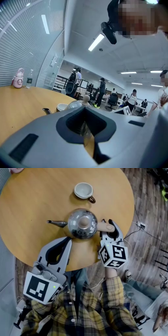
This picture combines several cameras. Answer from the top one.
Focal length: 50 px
Q: Tell me how far it is between the spot at pixel column 59, row 102 and the kettle at pixel column 77, row 104.
A: 1.5 feet
Q: nearer the camera? the spot at pixel column 102, row 56 or the spot at pixel column 44, row 45
A: the spot at pixel column 44, row 45
Q: Who's closer to the camera, the spot at pixel column 117, row 84 or the kettle at pixel column 77, row 104?
A: the kettle at pixel column 77, row 104
Q: closer to camera: the spot at pixel column 44, row 87 or the spot at pixel column 82, row 84?
A: the spot at pixel column 44, row 87
